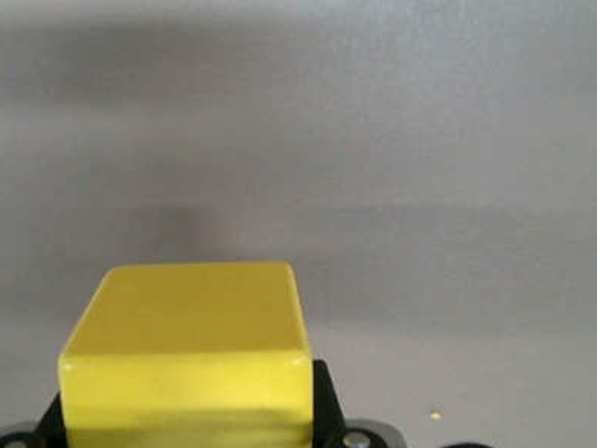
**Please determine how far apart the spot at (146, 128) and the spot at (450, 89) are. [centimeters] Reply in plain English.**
The 3D distance between the spot at (146, 128) and the spot at (450, 89) comes to 10.9 cm.

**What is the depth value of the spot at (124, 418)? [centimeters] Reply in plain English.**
The depth of the spot at (124, 418) is 11.4 cm.

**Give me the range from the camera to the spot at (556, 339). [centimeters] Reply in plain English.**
From where the picture was taken, the spot at (556, 339) is about 24.7 cm away.

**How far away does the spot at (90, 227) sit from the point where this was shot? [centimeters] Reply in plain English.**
From the viewpoint of this photo, the spot at (90, 227) is 22.0 cm away.

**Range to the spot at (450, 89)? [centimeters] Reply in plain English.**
Seen from the camera, the spot at (450, 89) lies at a depth of 21.0 cm.

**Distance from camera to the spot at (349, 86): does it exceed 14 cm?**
yes

